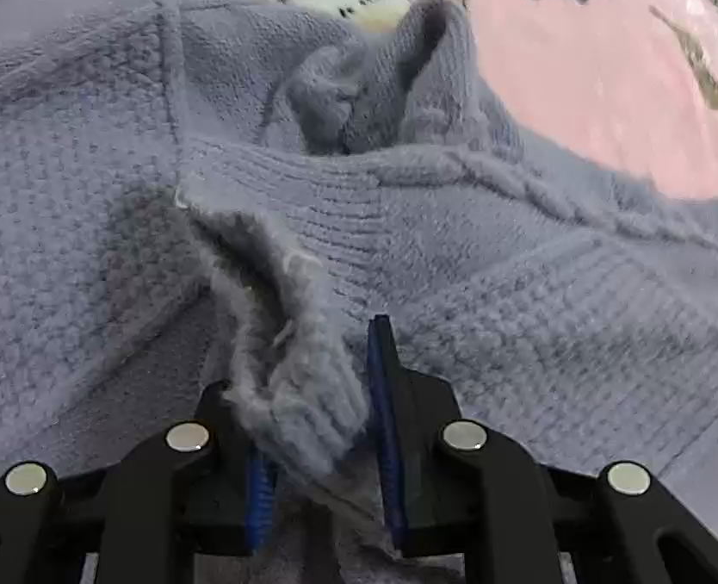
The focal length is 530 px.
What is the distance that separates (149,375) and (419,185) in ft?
0.290

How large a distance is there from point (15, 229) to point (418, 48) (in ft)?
0.467

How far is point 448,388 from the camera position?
9.6cm

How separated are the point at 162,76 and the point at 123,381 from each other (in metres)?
0.107

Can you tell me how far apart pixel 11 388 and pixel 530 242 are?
0.477ft

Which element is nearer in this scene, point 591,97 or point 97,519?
point 97,519

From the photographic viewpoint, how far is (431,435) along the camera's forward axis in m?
0.084

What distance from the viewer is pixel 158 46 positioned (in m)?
0.162

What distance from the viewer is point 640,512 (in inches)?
2.42

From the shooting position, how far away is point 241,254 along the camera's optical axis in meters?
0.113

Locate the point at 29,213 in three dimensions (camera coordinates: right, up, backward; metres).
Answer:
(-0.093, 0.019, -0.127)

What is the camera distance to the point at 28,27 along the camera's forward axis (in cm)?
13.6

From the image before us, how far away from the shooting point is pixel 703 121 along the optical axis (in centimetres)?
45.8

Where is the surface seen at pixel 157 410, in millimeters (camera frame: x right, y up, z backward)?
(-50, -31, -125)

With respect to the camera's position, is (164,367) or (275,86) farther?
(275,86)

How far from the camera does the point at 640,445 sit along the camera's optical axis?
144 mm

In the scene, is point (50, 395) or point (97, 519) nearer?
point (97, 519)

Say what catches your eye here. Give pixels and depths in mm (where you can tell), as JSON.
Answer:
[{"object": "lavender cable-knit sweater", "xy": [15, 185]}, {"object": "pink bed blanket", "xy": [583, 39], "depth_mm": 391}]
